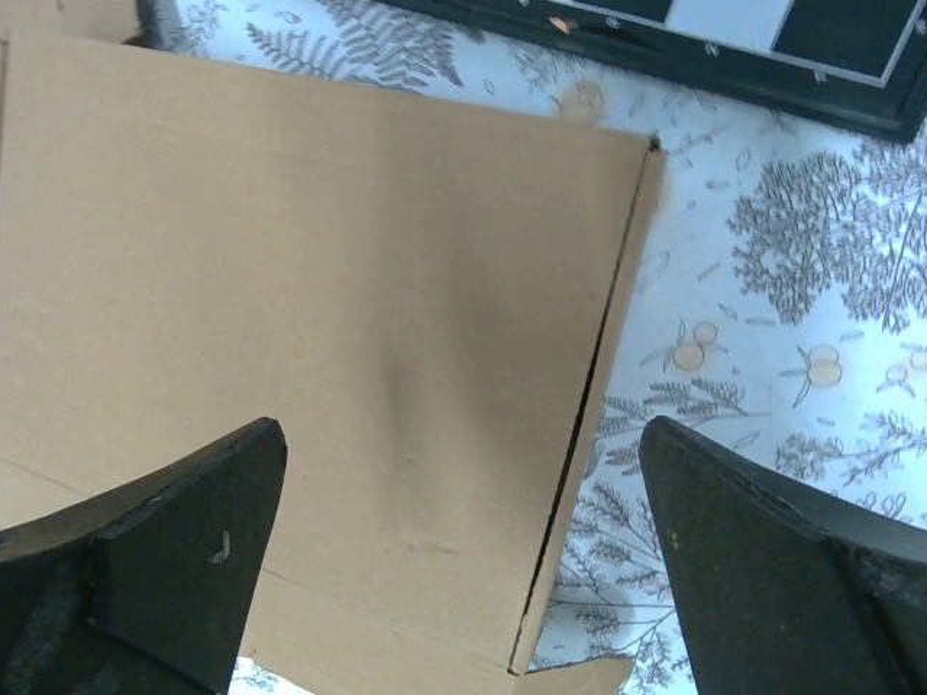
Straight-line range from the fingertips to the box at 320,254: ninety-nine millimetres.
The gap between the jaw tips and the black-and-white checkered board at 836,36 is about one hundred seventy-six millimetres.
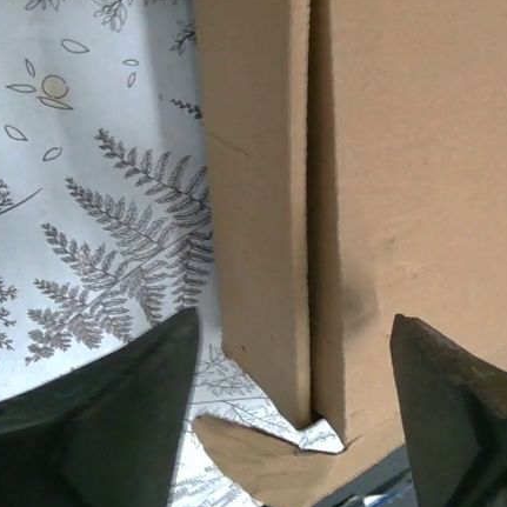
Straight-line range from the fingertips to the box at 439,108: seventy-four millimetres.
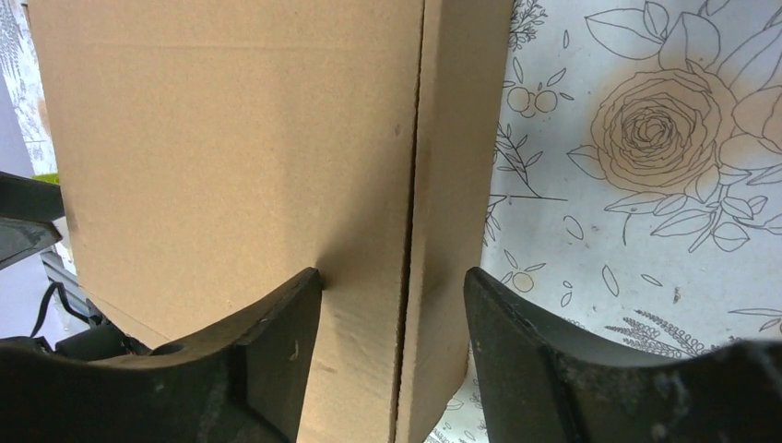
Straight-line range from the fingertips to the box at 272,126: sixty-nine millimetres.
